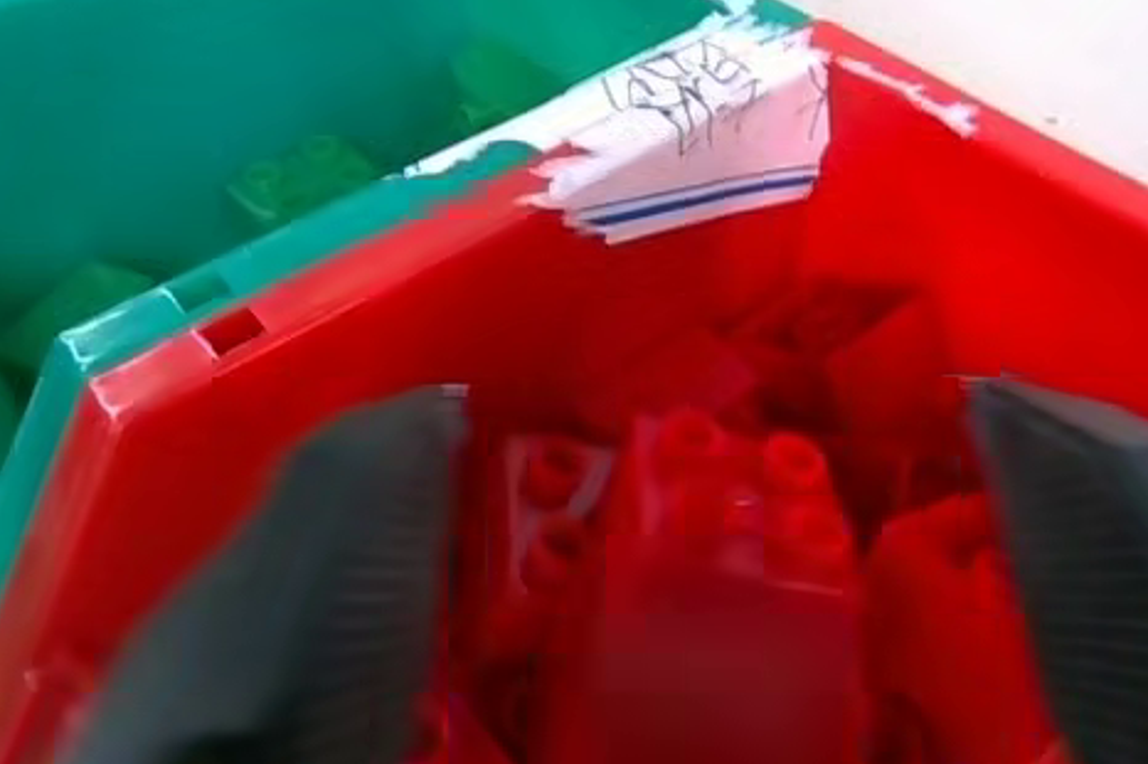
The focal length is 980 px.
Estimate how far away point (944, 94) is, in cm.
17.3
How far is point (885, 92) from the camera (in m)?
0.175
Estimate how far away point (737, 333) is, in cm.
19.2
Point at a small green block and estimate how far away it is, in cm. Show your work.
Location: (97, 287)
Endpoints: (4, 362), (125, 269)
Size in pixels = sqrt((125 - 4)^2 + (362 - 269)^2) = 153 px
Actual size: about 3.2 cm
Depth = focal length * actual size / size in pixels = 980 * 3.2 / 153 = 20.5 cm
